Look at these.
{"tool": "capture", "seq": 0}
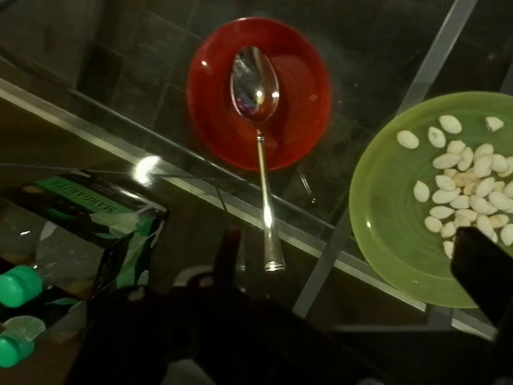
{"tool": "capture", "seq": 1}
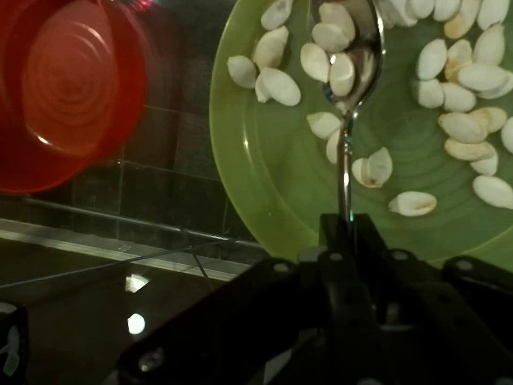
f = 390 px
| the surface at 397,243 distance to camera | 20.3 centimeters |
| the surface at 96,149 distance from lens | 18.6 centimeters |
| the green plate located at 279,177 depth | 21.2 centimeters |
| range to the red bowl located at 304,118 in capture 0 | 33.8 centimeters |
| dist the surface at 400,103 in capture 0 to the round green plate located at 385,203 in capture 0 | 9.3 centimeters |
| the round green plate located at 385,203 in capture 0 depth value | 35.5 centimeters |
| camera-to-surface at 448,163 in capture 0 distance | 32.7 centimeters |
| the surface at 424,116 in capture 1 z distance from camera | 18.7 centimeters |
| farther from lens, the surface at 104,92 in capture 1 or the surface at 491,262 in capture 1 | The surface at 104,92 in capture 1 |
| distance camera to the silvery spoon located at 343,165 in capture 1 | 16.5 centimeters |
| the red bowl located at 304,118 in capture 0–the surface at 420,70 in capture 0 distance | 11.0 centimeters |
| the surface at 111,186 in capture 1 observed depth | 111.8 centimeters |
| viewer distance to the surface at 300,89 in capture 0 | 34.1 centimeters |
